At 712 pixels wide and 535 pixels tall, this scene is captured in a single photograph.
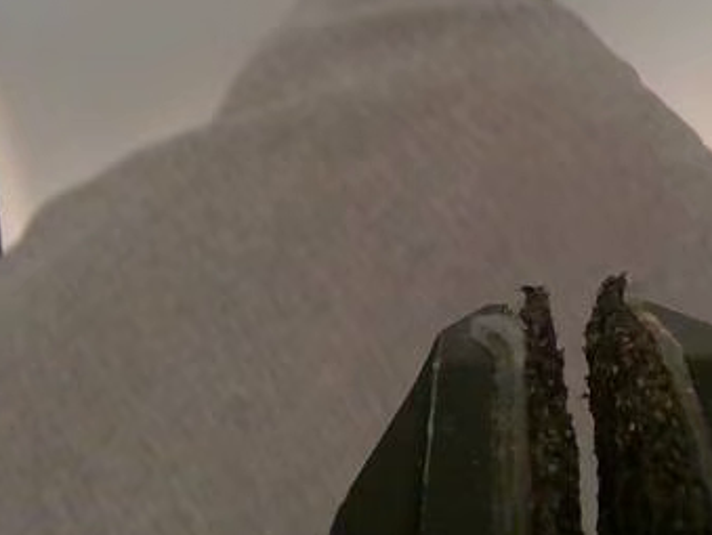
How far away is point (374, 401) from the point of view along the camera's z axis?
0.803ft

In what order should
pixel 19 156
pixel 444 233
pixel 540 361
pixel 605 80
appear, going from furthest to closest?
pixel 19 156 > pixel 605 80 > pixel 444 233 > pixel 540 361

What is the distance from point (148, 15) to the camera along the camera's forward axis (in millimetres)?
387

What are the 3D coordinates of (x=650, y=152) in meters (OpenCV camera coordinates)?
(0.098, -0.039, 0.274)

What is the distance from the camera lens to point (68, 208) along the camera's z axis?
326 mm

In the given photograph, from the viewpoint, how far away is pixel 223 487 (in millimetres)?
241

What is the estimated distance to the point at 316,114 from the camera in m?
0.287

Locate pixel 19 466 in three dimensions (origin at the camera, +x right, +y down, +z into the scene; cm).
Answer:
(-9.4, 5.7, 25.8)

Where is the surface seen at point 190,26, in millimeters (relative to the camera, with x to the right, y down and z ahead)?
(-72, -107, 388)

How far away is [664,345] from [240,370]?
0.615ft

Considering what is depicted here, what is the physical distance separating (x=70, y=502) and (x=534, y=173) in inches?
6.50

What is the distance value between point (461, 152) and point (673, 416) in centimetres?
20.6

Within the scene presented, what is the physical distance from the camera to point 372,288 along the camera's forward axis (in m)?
0.257

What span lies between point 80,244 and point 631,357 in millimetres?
247

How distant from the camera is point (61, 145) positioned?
0.423 metres

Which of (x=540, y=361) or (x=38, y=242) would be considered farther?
(x=38, y=242)

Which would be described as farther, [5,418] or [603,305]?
[5,418]

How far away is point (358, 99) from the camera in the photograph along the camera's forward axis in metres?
0.285

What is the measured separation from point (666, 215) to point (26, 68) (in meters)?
0.290

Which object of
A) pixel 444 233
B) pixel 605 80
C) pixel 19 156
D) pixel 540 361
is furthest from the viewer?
pixel 19 156

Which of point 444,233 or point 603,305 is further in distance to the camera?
point 444,233

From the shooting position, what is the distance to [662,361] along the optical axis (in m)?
0.076

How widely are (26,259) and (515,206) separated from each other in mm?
172
